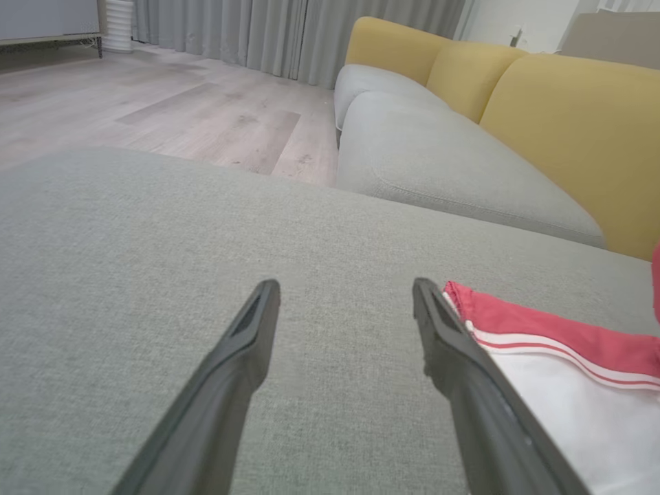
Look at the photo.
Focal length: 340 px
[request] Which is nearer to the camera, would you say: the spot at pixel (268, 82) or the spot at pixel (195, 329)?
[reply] The spot at pixel (195, 329).
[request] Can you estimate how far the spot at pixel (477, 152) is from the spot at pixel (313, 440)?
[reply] 84.5 centimetres.
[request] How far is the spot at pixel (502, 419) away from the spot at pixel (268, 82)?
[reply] 327.9 centimetres.
